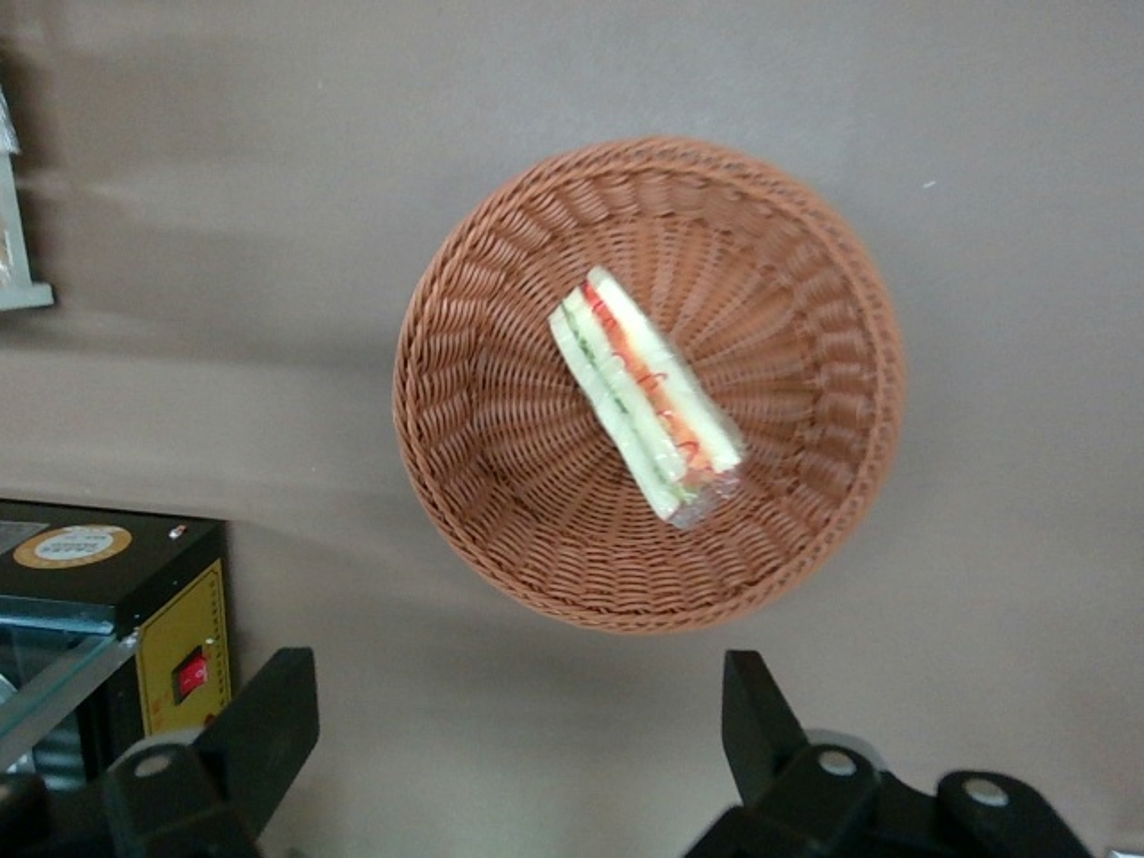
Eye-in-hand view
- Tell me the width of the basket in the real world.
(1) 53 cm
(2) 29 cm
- 2
